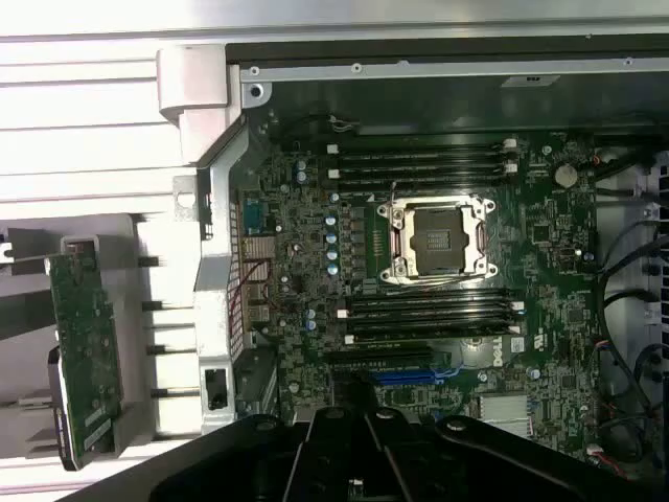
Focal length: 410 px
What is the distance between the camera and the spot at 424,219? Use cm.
Roughly 35 cm.
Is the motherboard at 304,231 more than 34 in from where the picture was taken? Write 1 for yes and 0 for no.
0
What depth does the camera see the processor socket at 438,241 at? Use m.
Roughly 0.35 m.
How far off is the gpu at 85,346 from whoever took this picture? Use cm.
Roughly 31 cm.
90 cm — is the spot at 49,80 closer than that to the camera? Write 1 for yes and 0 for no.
1
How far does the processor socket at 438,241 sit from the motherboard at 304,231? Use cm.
Roughly 11 cm.
